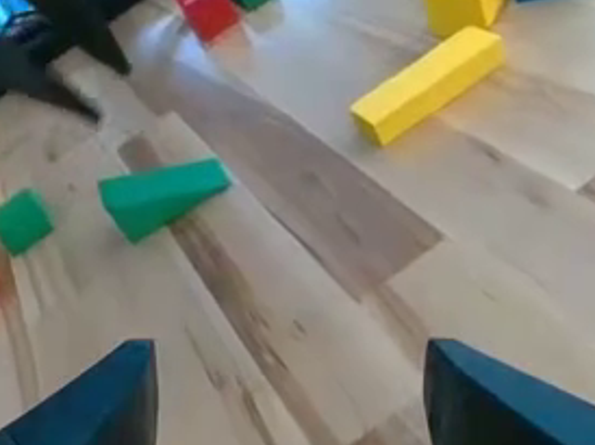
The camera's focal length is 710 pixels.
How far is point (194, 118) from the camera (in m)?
0.430
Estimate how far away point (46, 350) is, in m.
0.336
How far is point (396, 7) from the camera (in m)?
0.414
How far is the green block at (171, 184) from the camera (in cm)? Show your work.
Actual size ≈ 6.1 cm
Opposite edges: (111, 215), (218, 161)
Size in pixels = √((218 - 111)² + (215 - 161)²) = 120 px
Distance = focal length · actual size / size in pixels = 710 · 6.1 / 120 = 36.1 cm
